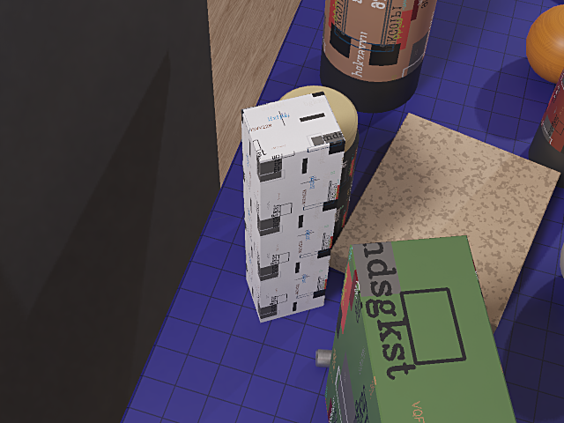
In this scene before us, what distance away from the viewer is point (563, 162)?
2.181 ft

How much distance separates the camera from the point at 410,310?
1.307ft

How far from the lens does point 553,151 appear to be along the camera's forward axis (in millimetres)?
664

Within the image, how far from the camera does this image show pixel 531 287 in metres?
0.64

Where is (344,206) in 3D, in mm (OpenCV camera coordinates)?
(45, -4, 619)

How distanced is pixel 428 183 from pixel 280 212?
199 millimetres

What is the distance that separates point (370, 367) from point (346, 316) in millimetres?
66

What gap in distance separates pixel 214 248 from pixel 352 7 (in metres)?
0.21

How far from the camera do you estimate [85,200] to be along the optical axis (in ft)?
2.86

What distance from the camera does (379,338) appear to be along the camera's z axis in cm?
39.0

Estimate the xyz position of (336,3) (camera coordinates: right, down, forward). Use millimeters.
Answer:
(42, -161, 652)

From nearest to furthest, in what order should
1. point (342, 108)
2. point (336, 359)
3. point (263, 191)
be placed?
1. point (263, 191)
2. point (336, 359)
3. point (342, 108)

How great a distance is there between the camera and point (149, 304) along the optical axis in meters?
1.21

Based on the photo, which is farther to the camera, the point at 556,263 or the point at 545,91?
the point at 545,91

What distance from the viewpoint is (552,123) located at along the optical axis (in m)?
0.65

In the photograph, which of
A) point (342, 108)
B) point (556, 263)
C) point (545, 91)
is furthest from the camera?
point (545, 91)

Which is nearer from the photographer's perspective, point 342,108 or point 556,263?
point 342,108

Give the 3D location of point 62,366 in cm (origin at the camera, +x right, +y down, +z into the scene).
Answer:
(-24.3, 17.1, 93.3)

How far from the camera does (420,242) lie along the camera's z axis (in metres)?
0.42

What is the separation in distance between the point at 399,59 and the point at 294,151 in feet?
0.84

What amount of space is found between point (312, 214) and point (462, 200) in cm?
18.5

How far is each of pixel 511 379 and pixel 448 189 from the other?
153mm

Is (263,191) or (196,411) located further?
(196,411)
